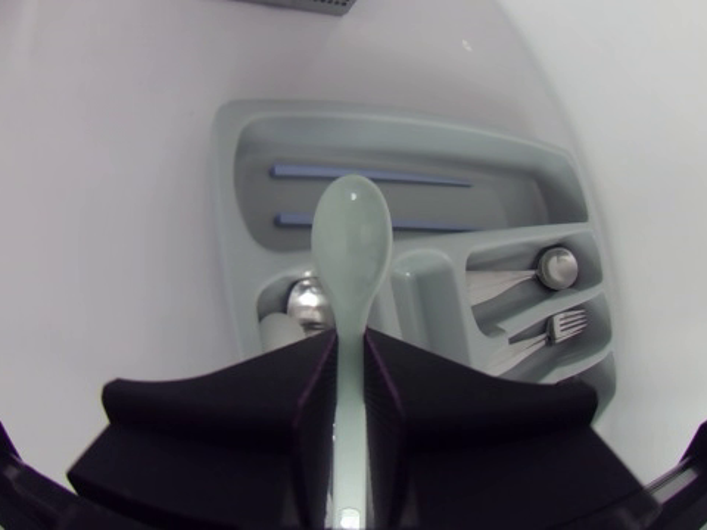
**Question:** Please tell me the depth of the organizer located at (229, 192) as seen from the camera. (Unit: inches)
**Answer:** 5.5

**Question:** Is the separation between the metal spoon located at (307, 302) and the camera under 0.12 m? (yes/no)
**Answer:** no

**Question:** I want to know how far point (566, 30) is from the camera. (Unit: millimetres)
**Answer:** 432

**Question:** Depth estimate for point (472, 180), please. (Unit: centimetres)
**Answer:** 28.0

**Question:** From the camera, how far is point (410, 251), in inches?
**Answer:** 6.8

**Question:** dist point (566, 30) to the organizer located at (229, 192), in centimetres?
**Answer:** 69.6

